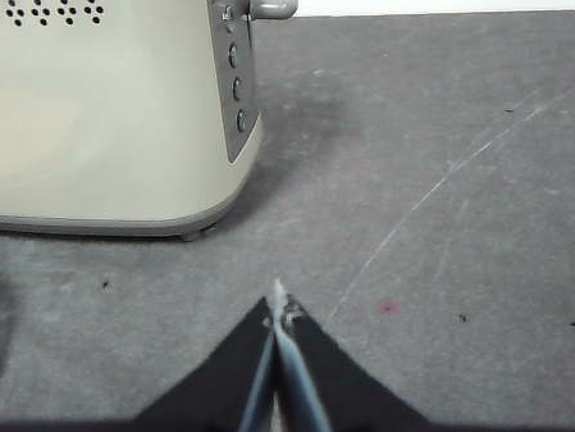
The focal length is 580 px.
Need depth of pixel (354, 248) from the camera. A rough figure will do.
It's about 35 cm away.

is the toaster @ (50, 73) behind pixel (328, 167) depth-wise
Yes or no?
no

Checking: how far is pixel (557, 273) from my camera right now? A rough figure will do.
Pixel (557, 273) sits about 32 cm away.

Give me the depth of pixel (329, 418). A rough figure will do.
The camera is 8 cm from pixel (329, 418).

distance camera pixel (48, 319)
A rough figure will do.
Maybe 31 cm.

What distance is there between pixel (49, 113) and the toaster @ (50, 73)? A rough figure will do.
~2 cm

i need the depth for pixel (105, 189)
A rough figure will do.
33 cm.

